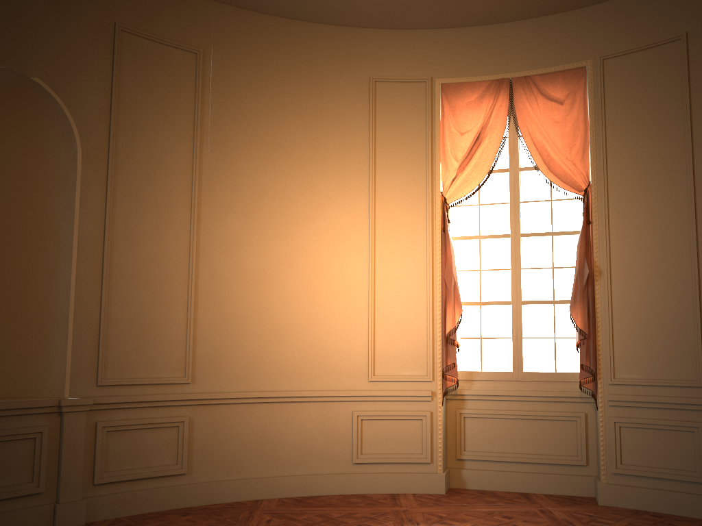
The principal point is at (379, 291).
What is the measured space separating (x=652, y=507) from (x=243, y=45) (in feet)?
16.8

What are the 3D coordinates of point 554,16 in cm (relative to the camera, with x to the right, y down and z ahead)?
(158, -248, 547)

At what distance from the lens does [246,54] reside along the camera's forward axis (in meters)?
5.38

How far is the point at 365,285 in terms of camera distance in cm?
548

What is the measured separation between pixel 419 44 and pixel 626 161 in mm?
2185

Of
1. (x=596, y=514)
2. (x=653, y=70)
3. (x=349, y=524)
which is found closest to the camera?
(x=349, y=524)

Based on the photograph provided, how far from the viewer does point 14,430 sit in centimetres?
403

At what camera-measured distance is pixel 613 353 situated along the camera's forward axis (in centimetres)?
499

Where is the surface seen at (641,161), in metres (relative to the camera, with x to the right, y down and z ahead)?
(2.16, -1.07, 5.01)

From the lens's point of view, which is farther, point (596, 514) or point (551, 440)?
point (551, 440)

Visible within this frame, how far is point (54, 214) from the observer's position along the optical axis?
453cm

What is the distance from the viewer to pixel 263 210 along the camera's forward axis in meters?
5.32

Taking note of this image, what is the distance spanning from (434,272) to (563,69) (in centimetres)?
213

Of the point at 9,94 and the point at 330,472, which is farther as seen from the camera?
the point at 330,472

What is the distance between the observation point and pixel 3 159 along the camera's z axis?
177 inches

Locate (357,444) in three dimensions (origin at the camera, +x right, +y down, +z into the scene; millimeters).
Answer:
(-188, 1344, 5309)

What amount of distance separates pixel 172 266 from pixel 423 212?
223 centimetres

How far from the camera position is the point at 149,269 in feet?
15.7

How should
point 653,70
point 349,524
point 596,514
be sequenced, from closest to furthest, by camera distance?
1. point 349,524
2. point 596,514
3. point 653,70

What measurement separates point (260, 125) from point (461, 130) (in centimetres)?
182

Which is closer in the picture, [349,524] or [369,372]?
[349,524]

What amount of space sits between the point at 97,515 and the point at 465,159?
4.14 metres

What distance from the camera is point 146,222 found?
189 inches
